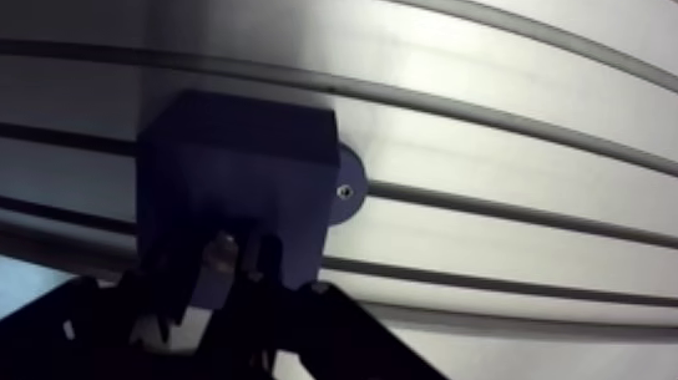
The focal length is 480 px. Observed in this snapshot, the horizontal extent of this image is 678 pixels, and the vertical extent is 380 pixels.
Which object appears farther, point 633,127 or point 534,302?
point 534,302

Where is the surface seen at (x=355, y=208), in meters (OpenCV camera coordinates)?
(0.008, 0.009, 0.238)

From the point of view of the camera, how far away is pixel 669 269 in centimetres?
28.3

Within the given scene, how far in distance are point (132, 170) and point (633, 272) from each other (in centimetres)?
32.4

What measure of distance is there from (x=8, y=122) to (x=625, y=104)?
349 mm

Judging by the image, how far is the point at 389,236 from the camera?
26.0cm

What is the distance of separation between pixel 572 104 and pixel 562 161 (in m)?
0.033

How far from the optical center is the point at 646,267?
28.1cm

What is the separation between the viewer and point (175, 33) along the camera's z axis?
8.25 inches

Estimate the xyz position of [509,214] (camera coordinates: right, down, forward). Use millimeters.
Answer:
(98, 14, 262)

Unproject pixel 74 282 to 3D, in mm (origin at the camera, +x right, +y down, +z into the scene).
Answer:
(-75, 26, 120)

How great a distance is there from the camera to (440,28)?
8.41 inches

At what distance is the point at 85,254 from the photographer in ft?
0.855

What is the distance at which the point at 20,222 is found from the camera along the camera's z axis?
25.2 cm

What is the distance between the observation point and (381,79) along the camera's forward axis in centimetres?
22.3

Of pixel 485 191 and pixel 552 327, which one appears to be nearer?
pixel 485 191

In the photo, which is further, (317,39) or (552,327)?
(552,327)

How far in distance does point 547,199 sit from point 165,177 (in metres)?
0.203

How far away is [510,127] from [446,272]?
0.091m

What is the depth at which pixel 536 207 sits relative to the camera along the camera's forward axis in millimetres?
256

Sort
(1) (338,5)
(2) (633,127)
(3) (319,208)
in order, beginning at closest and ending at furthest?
(3) (319,208), (1) (338,5), (2) (633,127)

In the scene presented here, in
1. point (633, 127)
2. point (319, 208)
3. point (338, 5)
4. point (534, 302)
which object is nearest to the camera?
point (319, 208)

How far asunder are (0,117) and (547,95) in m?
0.301
